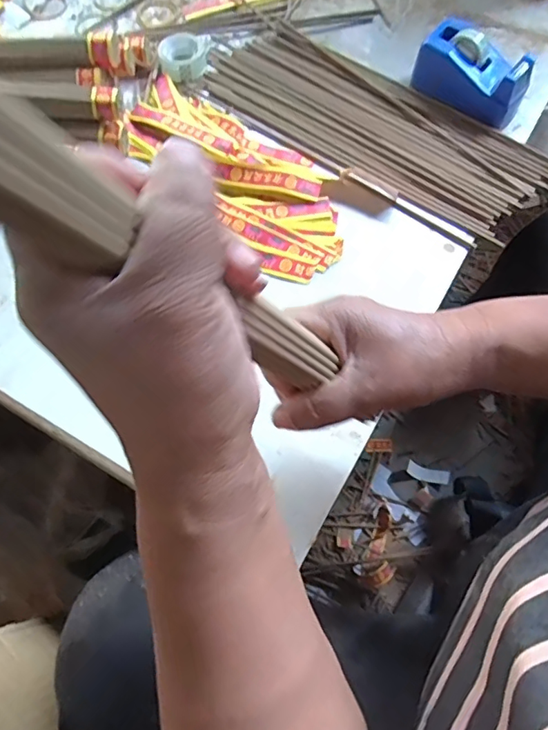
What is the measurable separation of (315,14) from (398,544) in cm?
68.0

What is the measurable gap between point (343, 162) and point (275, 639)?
15.76 inches

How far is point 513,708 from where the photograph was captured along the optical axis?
0.168 meters

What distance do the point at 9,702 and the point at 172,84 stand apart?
53.0 cm

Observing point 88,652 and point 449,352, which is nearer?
point 449,352

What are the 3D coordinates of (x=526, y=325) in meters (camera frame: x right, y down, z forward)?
(0.126, -0.020, 0.258)

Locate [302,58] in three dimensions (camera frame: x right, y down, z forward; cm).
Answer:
(2.9, -30.7, 51.6)

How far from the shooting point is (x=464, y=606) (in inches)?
8.91

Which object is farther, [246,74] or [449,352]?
[246,74]

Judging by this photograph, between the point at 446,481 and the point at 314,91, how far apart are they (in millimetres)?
562

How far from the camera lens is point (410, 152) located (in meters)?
0.467

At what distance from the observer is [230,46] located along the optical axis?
1.747ft

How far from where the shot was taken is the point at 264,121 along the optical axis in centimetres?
49.1

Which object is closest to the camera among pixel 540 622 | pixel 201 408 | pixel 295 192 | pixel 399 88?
pixel 201 408

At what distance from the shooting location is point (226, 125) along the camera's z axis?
0.469 meters

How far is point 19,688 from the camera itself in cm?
36.8

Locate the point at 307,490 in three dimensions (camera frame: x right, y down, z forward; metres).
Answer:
(0.023, 0.086, 0.352)

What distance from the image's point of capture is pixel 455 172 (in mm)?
456

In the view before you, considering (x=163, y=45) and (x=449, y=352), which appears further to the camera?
(x=163, y=45)

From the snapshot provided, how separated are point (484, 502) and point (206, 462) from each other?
0.592 metres

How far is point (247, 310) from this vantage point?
192 mm

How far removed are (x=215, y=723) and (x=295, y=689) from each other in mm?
32

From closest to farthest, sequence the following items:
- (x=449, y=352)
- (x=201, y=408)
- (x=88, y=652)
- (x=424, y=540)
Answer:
(x=201, y=408) → (x=449, y=352) → (x=88, y=652) → (x=424, y=540)
